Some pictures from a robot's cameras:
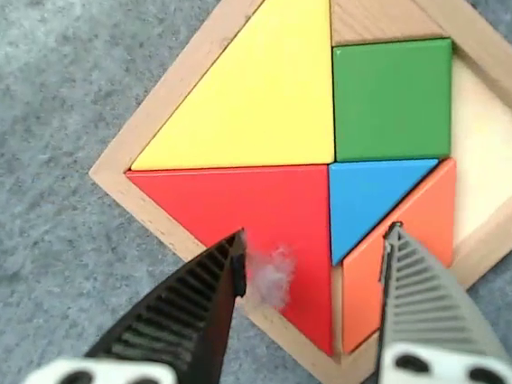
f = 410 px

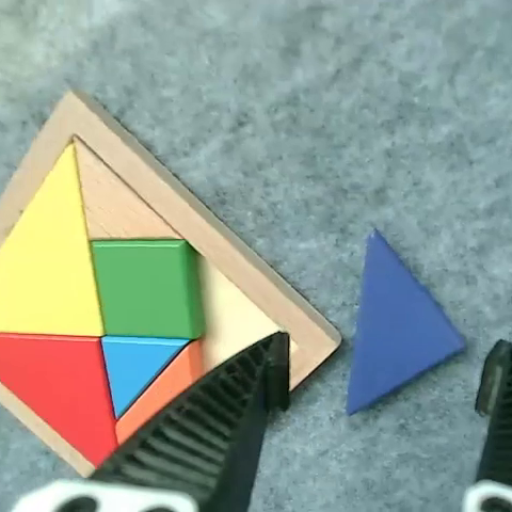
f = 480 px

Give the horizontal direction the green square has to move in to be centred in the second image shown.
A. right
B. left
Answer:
A.
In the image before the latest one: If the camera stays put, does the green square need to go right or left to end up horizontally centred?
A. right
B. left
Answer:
B.
